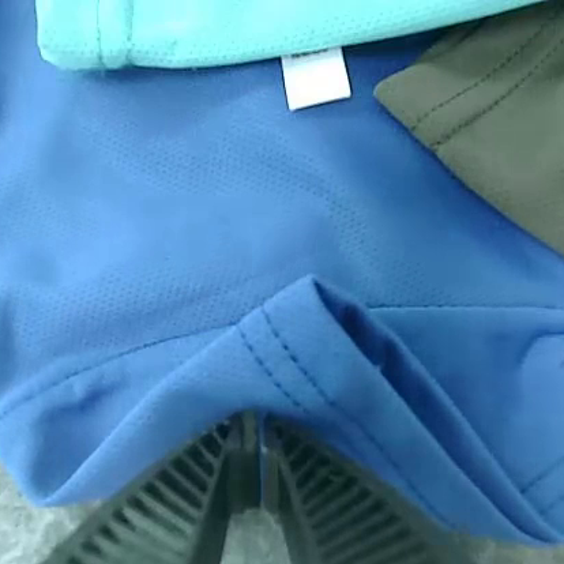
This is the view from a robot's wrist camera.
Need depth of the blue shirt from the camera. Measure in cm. 13.2 centimetres
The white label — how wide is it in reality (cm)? 1.4 centimetres
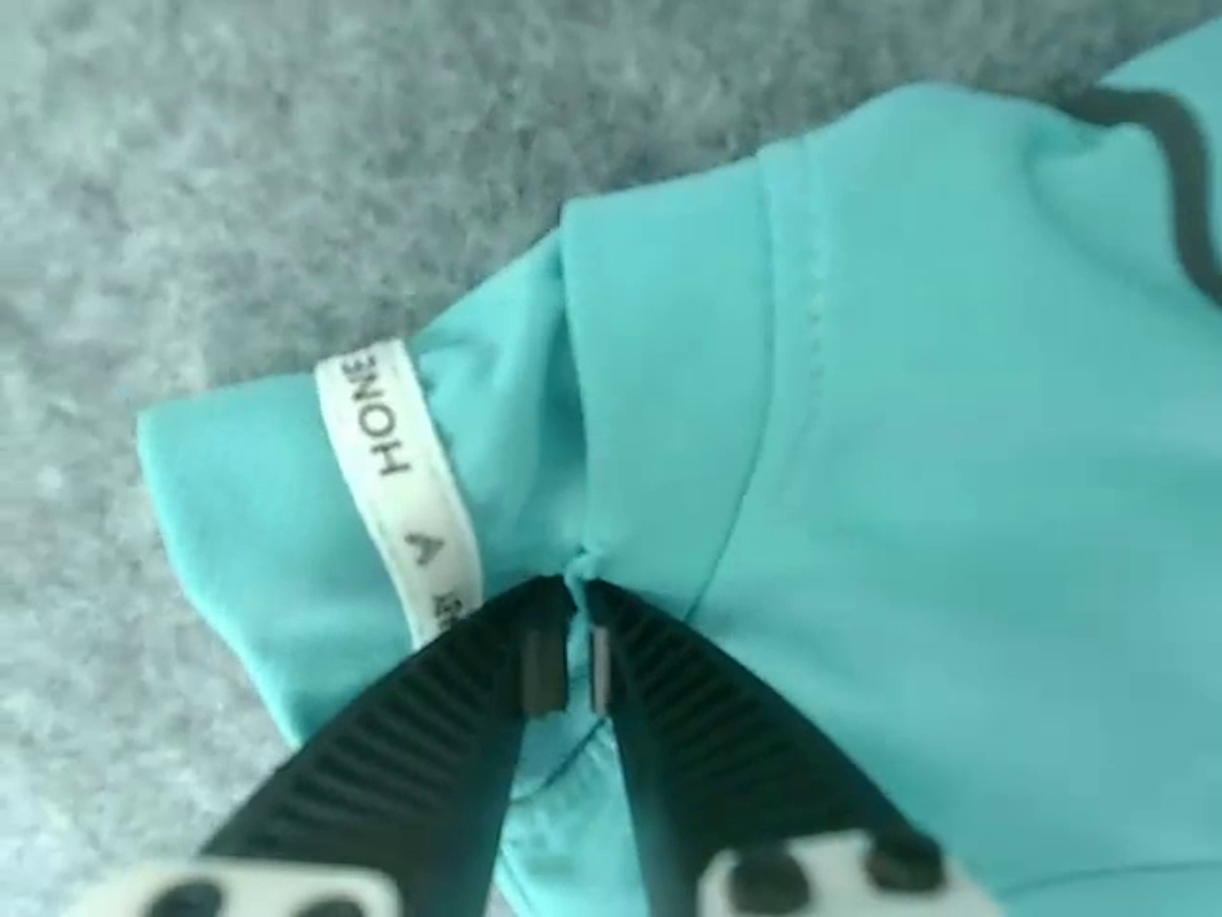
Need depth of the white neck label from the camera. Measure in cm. 9.8 centimetres
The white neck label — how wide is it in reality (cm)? 1.1 centimetres
